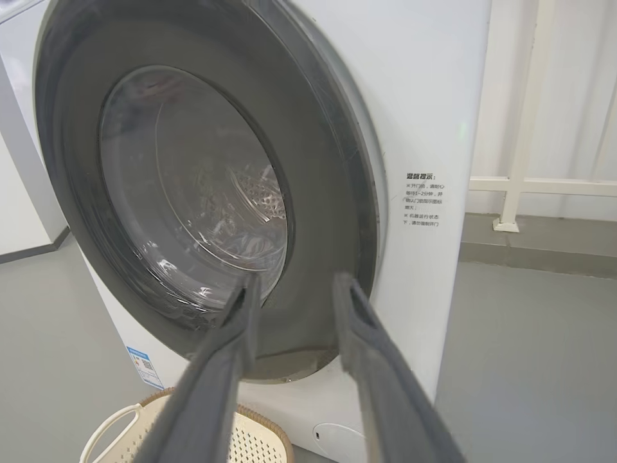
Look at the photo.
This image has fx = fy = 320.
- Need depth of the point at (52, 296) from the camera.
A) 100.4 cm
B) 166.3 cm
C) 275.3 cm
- A)
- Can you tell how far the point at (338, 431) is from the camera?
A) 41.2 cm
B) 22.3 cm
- A)
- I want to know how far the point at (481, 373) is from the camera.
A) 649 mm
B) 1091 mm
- A)
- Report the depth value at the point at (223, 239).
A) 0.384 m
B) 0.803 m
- A)
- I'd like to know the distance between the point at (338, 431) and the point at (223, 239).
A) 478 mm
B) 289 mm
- B)
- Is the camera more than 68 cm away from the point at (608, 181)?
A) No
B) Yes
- B)
